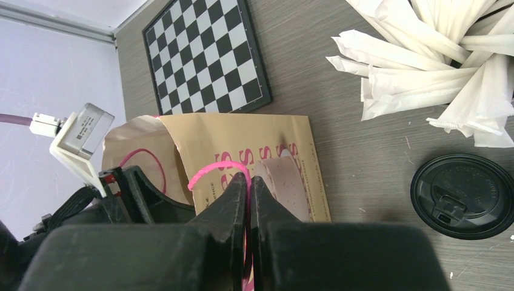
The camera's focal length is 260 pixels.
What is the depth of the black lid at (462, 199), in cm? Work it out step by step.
Physical size ≈ 9.2 cm
Edges: (462, 154), (462, 239)
Size in the image = 239 - 154 = 85 px
Depth = focal length * physical size / size in the image = 260 * 9.2 / 85 = 28.1 cm
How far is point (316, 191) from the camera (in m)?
0.377
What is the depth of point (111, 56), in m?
0.854
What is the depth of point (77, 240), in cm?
3.3
